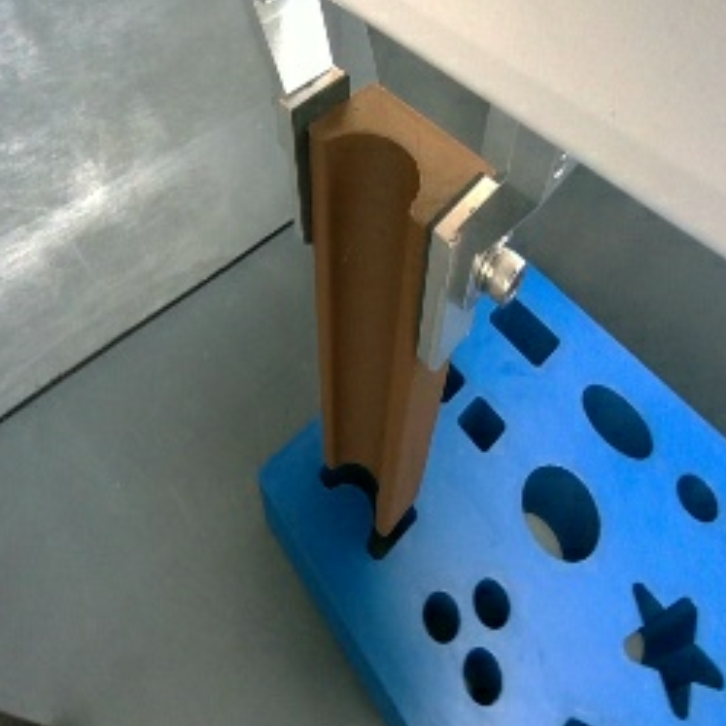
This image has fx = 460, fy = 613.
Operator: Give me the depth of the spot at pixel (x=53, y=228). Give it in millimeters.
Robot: 324 millimeters
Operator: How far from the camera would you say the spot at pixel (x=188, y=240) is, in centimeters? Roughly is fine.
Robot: 37 centimeters
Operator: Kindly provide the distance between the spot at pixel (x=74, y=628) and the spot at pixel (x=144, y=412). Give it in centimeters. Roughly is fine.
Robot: 11 centimeters
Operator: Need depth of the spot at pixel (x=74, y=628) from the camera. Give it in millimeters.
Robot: 256 millimeters
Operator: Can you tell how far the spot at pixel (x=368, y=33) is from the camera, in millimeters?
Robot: 460 millimeters
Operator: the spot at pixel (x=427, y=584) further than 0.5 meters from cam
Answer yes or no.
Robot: no
